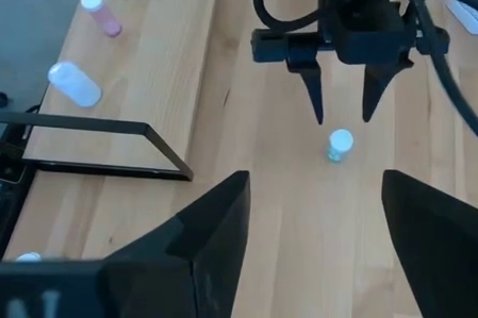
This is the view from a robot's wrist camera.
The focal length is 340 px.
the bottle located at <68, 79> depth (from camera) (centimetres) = 38.7
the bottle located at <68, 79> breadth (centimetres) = 3.2
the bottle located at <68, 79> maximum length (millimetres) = 66
